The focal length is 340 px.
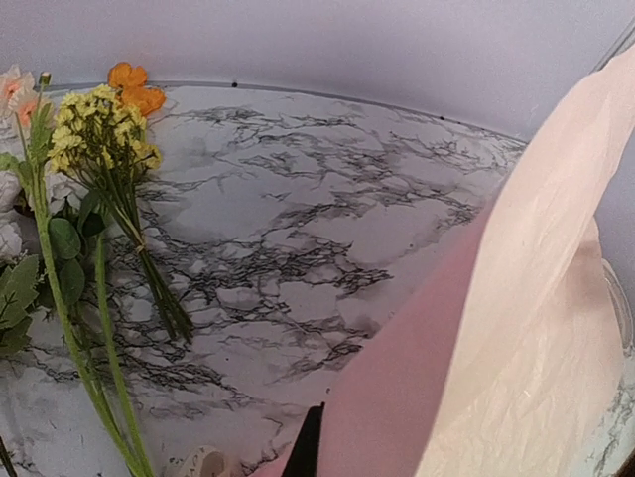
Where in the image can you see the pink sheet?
(535, 298)

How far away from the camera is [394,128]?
519 millimetres

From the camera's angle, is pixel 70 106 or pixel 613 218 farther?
pixel 613 218

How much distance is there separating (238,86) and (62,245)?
370 mm

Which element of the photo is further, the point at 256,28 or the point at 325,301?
the point at 256,28

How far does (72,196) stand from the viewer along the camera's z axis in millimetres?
240

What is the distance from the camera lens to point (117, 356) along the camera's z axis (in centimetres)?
23.0

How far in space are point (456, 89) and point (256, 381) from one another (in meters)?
0.610

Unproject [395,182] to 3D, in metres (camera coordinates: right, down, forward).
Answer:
(0.097, -0.085, 0.443)

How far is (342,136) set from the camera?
461 millimetres

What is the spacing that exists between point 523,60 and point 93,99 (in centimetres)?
71.5

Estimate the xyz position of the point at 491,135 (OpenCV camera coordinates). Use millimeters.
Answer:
(368, -240, 646)

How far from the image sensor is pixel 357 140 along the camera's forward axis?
1.531 feet

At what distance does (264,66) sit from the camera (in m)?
0.471

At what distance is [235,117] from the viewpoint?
0.419m

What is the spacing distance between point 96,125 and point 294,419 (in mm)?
317

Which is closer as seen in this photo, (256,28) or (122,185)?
(122,185)

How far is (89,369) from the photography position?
8.38 inches
